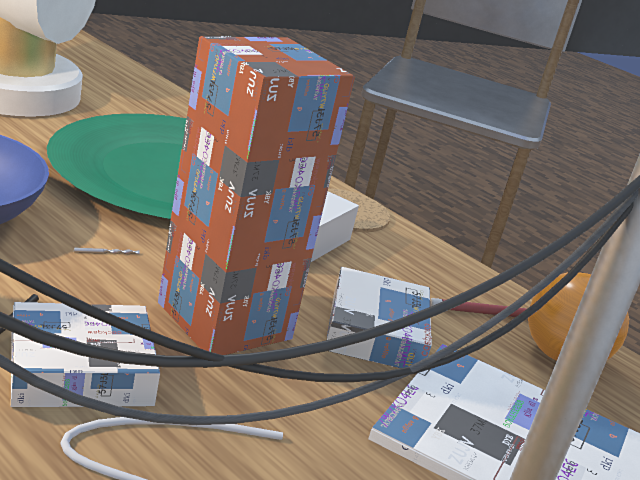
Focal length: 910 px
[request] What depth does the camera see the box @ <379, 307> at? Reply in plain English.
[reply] The box @ <379, 307> sits 692 millimetres from the camera.
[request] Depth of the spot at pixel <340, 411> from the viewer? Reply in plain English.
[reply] The distance between the lens and the spot at pixel <340, 411> is 611 millimetres.
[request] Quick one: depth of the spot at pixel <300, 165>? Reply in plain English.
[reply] Along the camera's viewing axis, the spot at pixel <300, 165> is 594 millimetres out.
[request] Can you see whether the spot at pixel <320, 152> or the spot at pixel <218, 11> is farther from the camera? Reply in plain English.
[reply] When the spot at pixel <320, 152> and the spot at pixel <218, 11> are compared by camera distance, the farther is the spot at pixel <218, 11>.
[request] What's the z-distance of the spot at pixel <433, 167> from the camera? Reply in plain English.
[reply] The z-distance from the camera to the spot at pixel <433, 167> is 3114 millimetres.
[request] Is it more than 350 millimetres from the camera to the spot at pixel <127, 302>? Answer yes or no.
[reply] Yes
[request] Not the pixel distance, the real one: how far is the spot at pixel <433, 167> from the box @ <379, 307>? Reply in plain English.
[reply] The spot at pixel <433, 167> and the box @ <379, 307> sit about 2465 millimetres from each other.
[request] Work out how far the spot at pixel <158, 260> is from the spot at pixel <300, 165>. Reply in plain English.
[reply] Measured in 3D, the distance from the spot at pixel <158, 260> to the spot at pixel <300, 165> is 196 millimetres.
